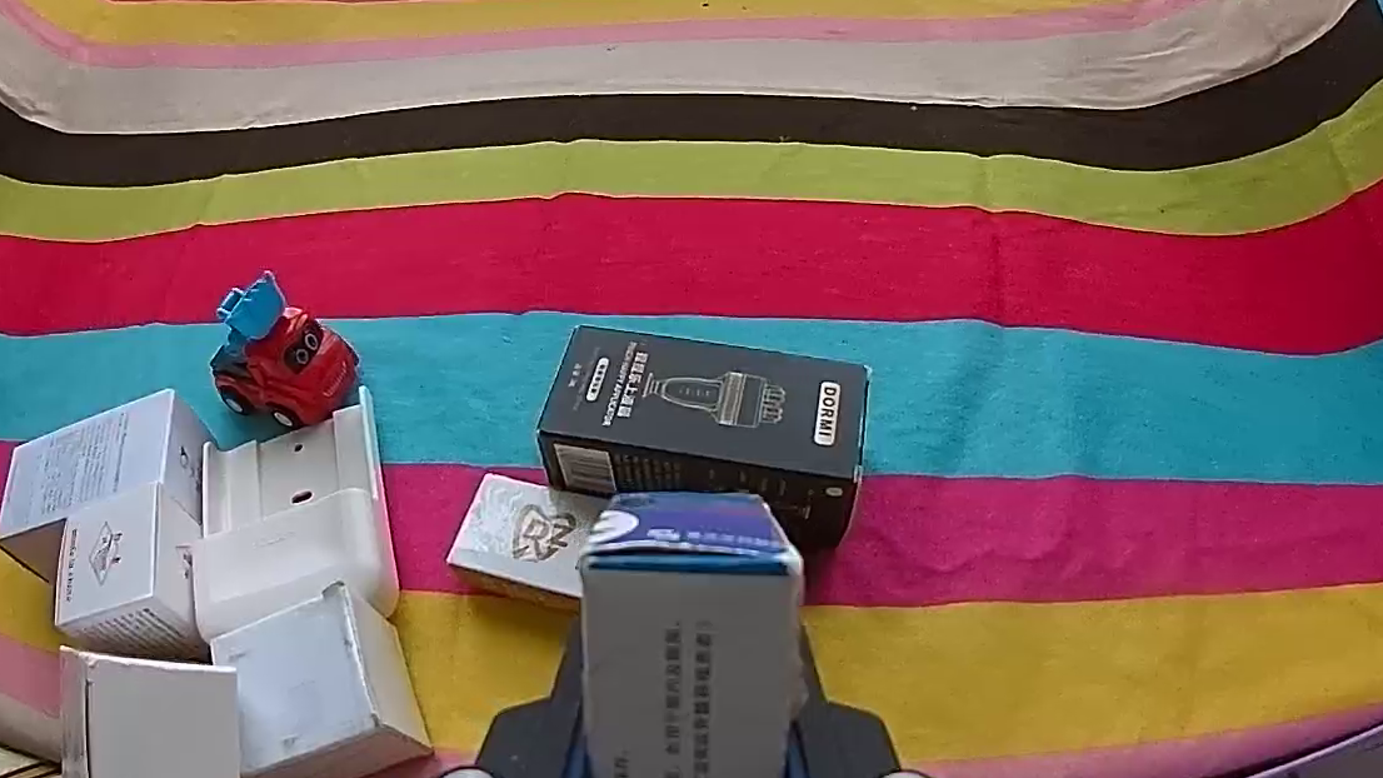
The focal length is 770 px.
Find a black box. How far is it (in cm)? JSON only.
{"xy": [704, 427], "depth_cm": 19.6}
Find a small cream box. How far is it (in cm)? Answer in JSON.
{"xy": [515, 538], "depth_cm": 20.5}
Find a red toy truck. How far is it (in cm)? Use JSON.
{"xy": [286, 365], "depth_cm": 23.0}
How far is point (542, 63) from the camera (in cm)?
38.2
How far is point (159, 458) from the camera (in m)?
0.20
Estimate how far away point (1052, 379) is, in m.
0.25
